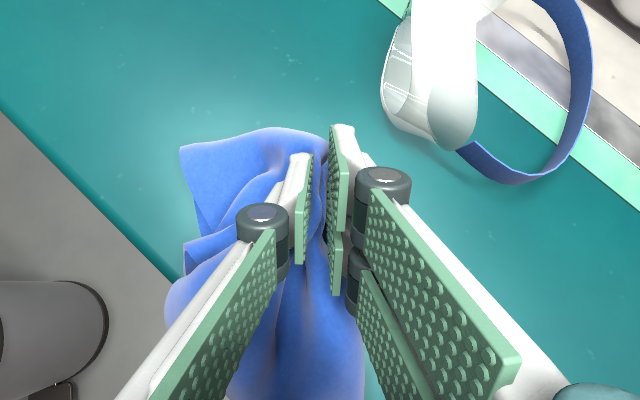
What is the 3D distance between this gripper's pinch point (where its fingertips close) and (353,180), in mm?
43

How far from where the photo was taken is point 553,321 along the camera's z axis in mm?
230

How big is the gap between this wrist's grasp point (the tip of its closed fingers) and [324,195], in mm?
11

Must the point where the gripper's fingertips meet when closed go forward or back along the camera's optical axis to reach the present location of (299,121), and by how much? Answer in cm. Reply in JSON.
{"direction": "forward", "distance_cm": 7.4}

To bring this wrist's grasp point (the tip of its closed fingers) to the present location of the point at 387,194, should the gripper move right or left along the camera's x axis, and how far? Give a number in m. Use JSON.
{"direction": "right", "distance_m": 0.022}

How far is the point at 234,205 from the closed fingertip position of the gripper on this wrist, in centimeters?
5.9

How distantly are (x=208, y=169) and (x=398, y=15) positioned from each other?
206 mm

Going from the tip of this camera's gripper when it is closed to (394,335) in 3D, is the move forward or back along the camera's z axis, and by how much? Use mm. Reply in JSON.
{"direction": "back", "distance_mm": 77}

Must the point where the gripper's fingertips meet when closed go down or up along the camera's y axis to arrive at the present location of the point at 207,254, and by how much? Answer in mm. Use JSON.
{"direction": "down", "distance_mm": 34}

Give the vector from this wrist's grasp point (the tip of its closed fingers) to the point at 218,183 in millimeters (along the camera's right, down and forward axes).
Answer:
(-66, -6, 42)

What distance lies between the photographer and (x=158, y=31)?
0.258 meters

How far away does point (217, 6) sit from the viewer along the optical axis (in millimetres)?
268

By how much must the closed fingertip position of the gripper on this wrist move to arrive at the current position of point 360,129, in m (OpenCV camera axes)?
(0.031, -0.049, 0.077)

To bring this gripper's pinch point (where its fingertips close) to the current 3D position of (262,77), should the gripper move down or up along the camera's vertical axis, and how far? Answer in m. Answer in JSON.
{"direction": "up", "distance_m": 0.089}

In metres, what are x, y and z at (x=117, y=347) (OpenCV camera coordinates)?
(-0.526, 0.383, 0.865)

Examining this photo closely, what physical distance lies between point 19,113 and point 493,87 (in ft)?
1.165

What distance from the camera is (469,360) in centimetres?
6.2

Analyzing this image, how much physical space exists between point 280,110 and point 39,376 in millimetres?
782

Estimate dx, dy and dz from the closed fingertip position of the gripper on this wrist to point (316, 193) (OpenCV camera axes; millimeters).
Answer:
(-2, 1, 2)

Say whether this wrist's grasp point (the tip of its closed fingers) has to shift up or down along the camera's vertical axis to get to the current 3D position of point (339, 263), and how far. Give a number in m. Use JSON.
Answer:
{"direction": "down", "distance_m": 0.031}
